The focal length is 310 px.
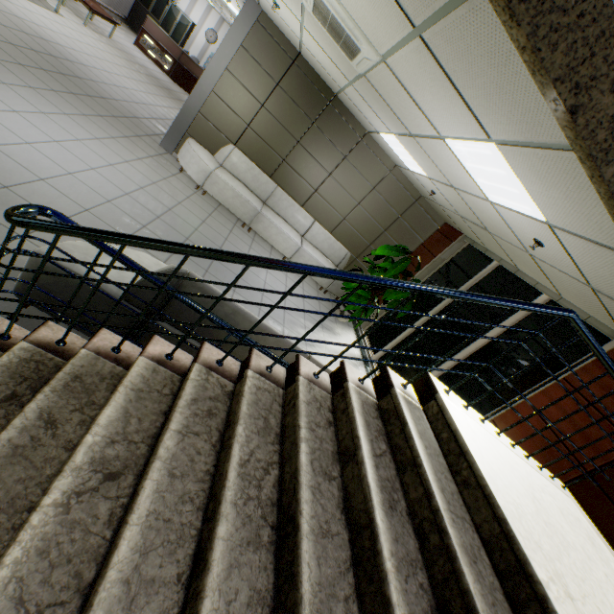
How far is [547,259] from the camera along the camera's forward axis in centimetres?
366

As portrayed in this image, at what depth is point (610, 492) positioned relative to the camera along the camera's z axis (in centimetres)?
296

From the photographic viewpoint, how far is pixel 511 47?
155 centimetres

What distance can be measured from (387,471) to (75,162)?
5129 mm

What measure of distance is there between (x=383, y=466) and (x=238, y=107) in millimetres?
7245

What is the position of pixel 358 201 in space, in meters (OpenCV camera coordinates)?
(1.26, -2.59, 7.55)

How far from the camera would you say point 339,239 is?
8016 mm

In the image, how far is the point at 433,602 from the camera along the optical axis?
1.27 m

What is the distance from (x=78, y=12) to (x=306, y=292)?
11715mm

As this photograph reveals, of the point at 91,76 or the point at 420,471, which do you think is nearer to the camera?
the point at 420,471

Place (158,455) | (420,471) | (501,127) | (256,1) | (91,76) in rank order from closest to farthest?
(158,455) → (420,471) → (501,127) → (256,1) → (91,76)

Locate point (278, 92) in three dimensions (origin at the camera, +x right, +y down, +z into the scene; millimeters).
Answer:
(-589, -4461, 6387)

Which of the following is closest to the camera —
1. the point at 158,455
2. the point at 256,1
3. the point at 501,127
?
the point at 158,455

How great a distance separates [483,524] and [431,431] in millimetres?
579

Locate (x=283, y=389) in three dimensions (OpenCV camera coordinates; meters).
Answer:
(-0.16, 0.57, 2.14)

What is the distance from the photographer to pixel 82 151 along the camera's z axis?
14.5ft

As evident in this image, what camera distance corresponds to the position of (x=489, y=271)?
19.7 feet

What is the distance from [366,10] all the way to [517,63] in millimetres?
1566

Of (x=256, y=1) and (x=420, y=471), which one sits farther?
(x=256, y=1)

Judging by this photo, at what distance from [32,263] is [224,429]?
5.74ft

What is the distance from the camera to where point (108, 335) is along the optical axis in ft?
6.82

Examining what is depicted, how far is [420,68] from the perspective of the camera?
8.23ft

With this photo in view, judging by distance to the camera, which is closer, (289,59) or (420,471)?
(420,471)
